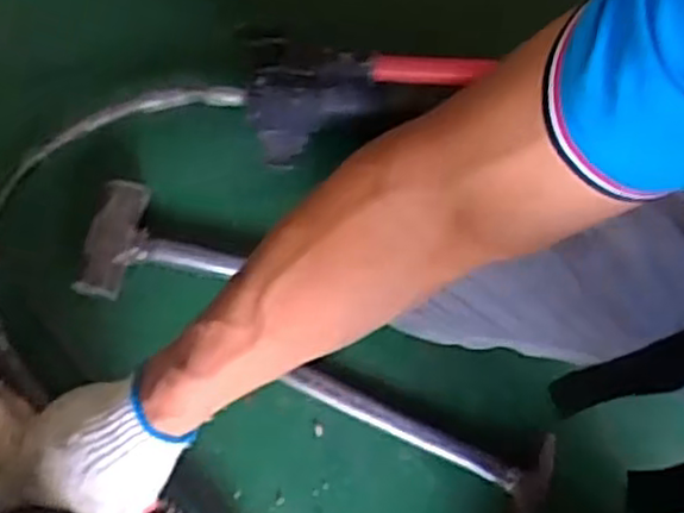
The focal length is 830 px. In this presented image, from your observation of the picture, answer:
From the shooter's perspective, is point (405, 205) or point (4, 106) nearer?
point (405, 205)

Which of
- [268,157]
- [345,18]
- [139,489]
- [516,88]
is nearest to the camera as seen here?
[516,88]

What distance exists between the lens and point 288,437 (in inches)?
29.53

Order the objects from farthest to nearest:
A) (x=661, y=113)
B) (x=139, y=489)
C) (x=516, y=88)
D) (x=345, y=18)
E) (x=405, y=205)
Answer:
(x=345, y=18) > (x=139, y=489) > (x=405, y=205) > (x=516, y=88) > (x=661, y=113)

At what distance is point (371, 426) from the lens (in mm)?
755

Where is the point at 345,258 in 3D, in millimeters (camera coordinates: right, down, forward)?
(2, 1, 416)

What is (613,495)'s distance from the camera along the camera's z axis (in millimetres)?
746

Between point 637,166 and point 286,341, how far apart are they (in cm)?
22.0

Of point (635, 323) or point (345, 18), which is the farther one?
point (345, 18)

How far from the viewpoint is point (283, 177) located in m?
0.82

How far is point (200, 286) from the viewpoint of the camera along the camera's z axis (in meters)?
0.77

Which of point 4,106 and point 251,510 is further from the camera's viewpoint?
point 4,106

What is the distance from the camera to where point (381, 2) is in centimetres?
93.8

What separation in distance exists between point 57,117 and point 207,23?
0.20 metres

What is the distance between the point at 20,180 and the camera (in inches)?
29.80

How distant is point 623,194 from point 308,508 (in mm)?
499

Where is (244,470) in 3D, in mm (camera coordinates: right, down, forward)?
(-85, 187, 740)

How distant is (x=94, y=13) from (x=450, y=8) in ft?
1.32

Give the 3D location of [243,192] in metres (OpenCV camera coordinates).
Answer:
(-0.096, -0.063, 0.810)

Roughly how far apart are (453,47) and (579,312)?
537 millimetres

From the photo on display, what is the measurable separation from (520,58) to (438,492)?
49.2 cm

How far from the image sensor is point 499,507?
0.74 metres

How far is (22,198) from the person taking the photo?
0.75 m
